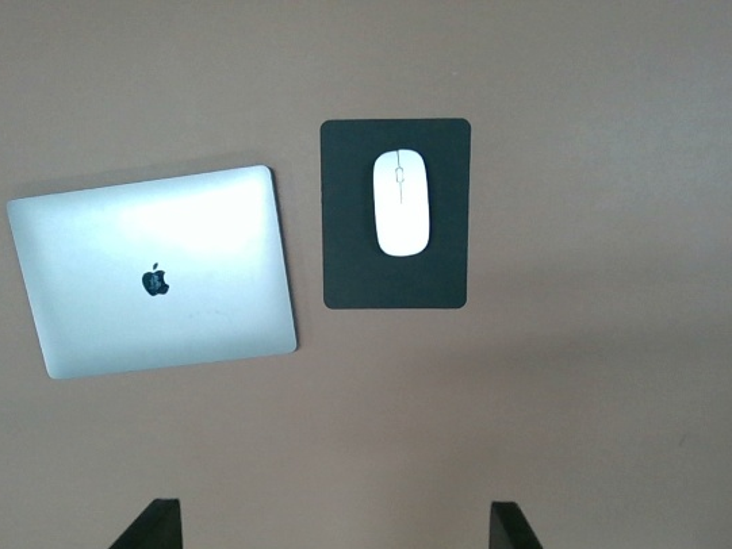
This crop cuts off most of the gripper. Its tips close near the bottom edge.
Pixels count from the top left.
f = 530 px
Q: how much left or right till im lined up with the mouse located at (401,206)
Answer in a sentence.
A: The horizontal offset in the image from the tool tip to the mouse located at (401,206) is 1.8 inches to the right.
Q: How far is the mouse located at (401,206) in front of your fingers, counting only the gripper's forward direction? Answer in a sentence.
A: Looking down the gripper's axis, the fingertips are behind the mouse located at (401,206) by 16.4 inches.
